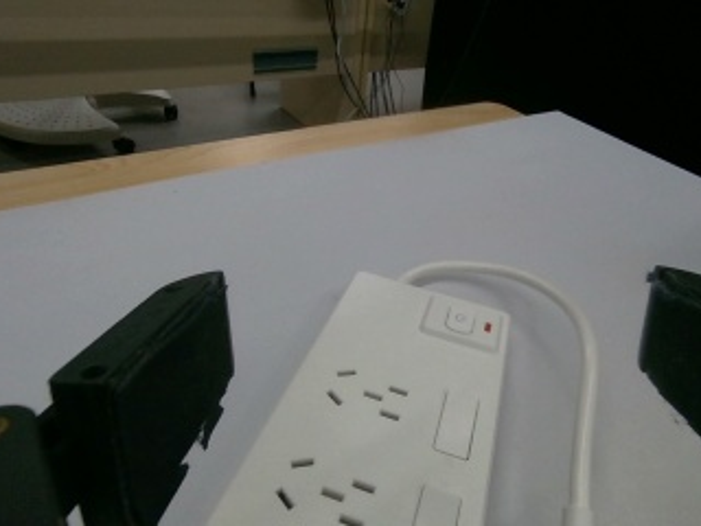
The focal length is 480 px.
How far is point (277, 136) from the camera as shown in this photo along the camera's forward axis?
0.49 meters

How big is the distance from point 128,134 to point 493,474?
1.85 meters

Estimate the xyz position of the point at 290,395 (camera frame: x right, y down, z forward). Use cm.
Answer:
(-2.4, 5.3, 19.2)

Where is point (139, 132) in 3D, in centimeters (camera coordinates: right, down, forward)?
(-75.6, -46.9, 176.4)

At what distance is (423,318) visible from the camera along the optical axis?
23.1 cm

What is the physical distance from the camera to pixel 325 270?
0.30 m

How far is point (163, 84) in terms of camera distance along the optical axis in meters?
1.32

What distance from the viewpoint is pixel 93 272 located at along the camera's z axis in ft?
0.92

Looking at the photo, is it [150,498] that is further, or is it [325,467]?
[325,467]

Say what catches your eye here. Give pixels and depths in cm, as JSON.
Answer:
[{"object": "strip", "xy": [393, 417], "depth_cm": 18.7}]

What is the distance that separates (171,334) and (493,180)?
1.251ft

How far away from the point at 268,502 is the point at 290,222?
0.679 feet

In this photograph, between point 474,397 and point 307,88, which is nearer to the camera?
point 474,397

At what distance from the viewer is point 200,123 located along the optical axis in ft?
6.19

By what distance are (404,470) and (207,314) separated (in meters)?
0.12

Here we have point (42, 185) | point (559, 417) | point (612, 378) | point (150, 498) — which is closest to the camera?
point (150, 498)

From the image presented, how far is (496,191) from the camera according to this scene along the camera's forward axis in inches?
15.69

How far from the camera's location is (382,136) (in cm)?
50.1
